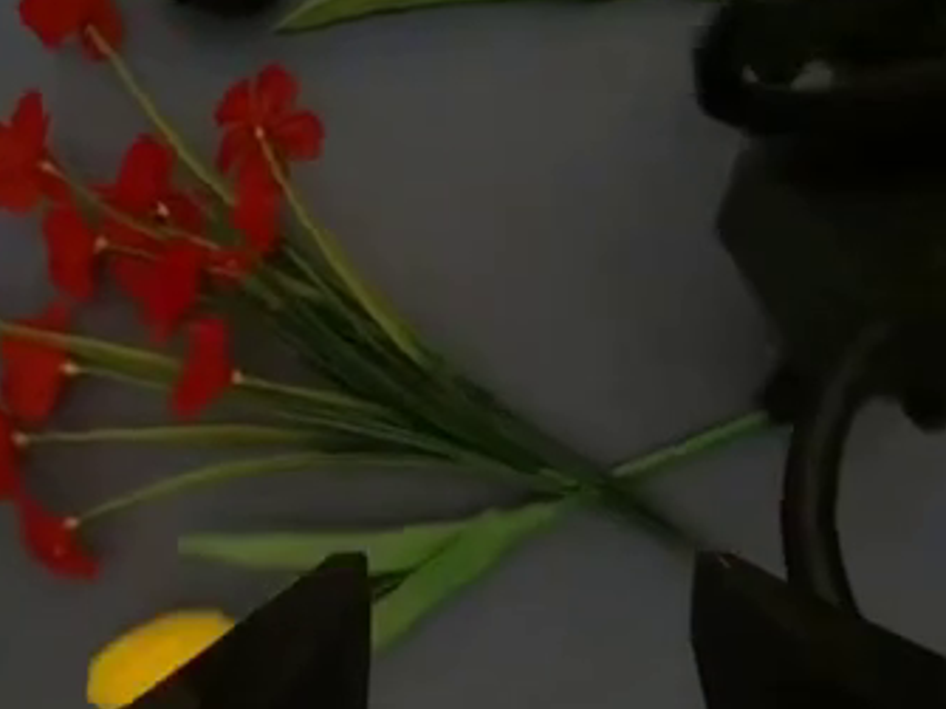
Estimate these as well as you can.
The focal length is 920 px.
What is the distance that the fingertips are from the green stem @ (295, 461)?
roughly 7.2 inches

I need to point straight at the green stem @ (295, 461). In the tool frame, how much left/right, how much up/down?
2.4 inches to the left, 2.0 inches down

